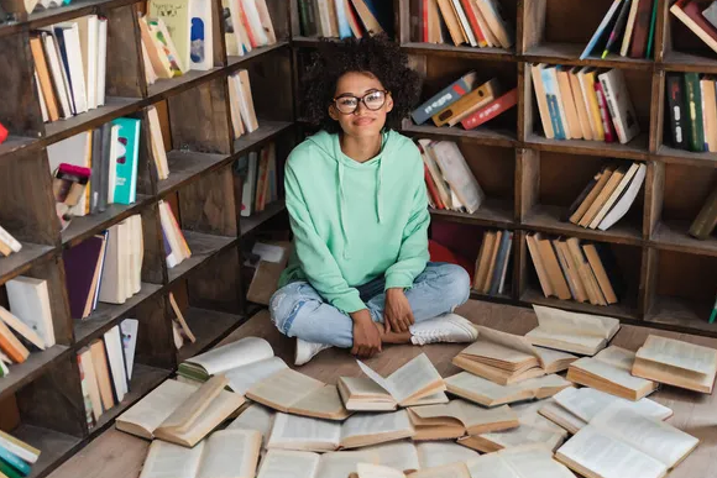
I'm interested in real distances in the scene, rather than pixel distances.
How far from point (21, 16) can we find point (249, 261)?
143 cm

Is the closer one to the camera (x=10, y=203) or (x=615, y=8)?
(x=10, y=203)

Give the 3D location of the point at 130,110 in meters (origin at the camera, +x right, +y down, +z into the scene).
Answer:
(-0.62, -0.35, 2.75)

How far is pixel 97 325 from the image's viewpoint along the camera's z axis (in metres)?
2.76

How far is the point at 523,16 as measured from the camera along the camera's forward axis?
10.2 feet

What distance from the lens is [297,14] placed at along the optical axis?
351 centimetres

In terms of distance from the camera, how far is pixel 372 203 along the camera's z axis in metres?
3.19

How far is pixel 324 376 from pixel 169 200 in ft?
2.87

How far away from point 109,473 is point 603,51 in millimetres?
1895

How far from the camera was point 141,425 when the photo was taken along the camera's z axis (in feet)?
8.68

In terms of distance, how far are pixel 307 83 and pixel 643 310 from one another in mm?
1309

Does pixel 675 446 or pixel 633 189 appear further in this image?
pixel 633 189

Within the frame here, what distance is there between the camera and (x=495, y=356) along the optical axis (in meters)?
2.83

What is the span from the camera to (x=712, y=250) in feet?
10.2

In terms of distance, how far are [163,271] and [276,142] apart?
83 cm

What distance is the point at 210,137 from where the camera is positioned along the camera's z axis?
325 centimetres

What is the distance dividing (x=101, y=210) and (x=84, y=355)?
0.40 m

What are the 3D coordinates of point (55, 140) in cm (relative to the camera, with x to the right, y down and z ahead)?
(-74, -24, 248)

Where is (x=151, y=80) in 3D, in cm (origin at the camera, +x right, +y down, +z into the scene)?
(-60, -46, 293)

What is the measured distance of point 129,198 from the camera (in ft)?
9.32

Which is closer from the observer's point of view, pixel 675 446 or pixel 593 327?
pixel 675 446
